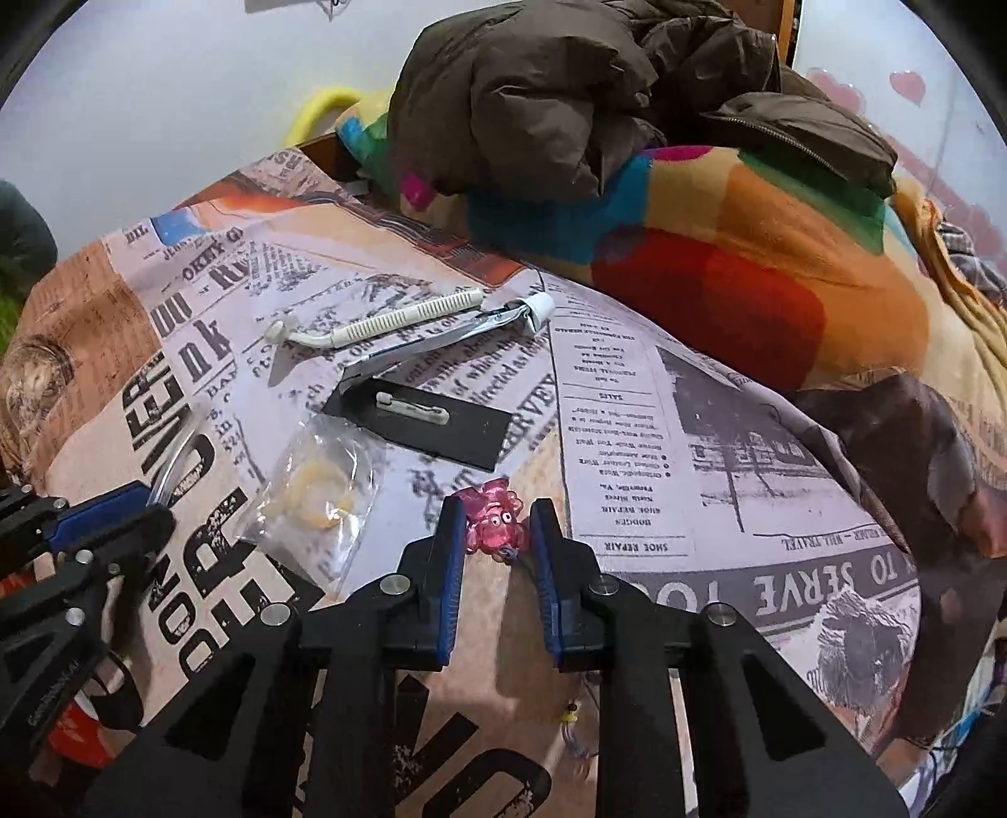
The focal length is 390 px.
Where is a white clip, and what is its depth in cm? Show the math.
Location: (428, 419)
Edge pixels: (376, 399), (449, 419)
Size in the image = sqrt((449 - 376)^2 + (419 - 399)^2) = 76 px
True size ≈ 3.0 cm
Distance = focal length * true size / size in the image = 390 * 3.0 / 76 = 15.4 cm
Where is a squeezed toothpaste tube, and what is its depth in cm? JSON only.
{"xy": [454, 334], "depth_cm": 15.5}
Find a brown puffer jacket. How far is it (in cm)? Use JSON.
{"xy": [567, 89], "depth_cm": 15.5}
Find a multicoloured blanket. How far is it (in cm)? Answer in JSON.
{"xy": [724, 277], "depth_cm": 21.0}
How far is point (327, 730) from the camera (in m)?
0.040
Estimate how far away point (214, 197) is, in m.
0.361
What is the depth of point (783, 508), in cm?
12.6
